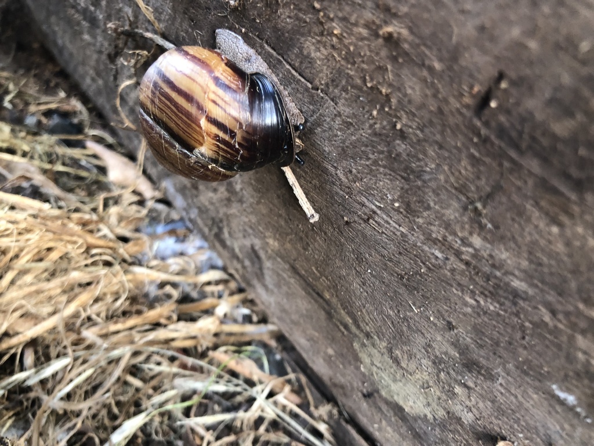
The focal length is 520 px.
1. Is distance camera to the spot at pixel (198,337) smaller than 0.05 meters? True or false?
false
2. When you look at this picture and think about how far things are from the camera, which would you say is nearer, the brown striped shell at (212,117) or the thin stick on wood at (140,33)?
That's the brown striped shell.
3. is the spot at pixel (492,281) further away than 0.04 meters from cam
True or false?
true
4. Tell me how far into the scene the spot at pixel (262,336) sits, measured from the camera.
Its depth is about 11.1 centimeters.
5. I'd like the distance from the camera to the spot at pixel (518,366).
Its depth is about 6.2 centimeters.
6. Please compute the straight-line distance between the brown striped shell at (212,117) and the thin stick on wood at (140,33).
Close to 3.3 centimeters.
